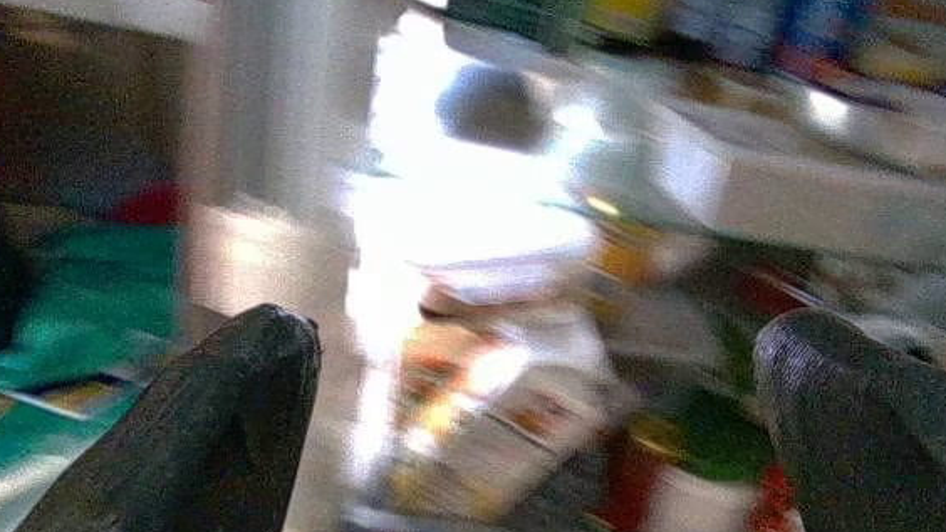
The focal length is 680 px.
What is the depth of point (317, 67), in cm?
21.9
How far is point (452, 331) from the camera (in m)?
0.500
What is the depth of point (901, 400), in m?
0.070
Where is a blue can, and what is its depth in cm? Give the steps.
Position in the image: (826, 15)
Opposite edges: (785, 4), (863, 30)
Apparent size = √((863 - 785)² + (30 - 4)²) = 82 px
Real size ≈ 6.9 cm
Depth = focal length · real size / apparent size = 680 · 6.9 / 82 = 57.2 cm
